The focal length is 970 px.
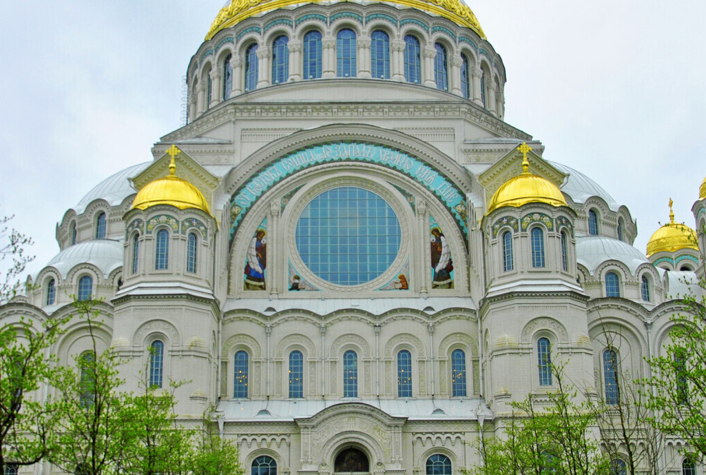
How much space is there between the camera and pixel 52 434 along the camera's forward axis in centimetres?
1826

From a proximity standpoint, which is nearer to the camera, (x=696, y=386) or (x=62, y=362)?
(x=696, y=386)

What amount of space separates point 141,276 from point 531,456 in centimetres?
1766

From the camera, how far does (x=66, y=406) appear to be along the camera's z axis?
58.7 feet

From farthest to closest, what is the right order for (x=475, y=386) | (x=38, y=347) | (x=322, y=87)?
(x=322, y=87) > (x=475, y=386) > (x=38, y=347)

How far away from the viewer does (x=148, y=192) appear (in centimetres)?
3697

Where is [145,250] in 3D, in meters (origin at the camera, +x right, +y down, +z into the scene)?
(-7.67, 0.49, 35.85)

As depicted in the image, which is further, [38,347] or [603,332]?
[603,332]

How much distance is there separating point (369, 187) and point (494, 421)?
36.7 feet

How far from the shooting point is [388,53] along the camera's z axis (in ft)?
149

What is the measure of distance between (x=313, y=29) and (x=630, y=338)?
2026cm

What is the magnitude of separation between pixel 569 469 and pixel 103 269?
80.8ft

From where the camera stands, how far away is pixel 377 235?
39.0 meters

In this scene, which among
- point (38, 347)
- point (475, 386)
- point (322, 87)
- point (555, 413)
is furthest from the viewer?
point (322, 87)

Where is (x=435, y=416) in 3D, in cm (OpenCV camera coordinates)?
(293, 634, 3412)

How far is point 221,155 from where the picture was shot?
40.9 metres

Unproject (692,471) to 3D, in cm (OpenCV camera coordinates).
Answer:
(1301, 894, 3679)

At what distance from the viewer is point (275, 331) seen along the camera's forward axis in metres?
36.8

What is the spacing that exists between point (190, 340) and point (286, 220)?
7.00 metres

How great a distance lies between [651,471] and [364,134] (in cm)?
2053

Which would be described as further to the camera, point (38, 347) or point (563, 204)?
point (563, 204)

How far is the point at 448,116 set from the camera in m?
41.7

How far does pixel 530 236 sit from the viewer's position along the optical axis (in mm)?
35923
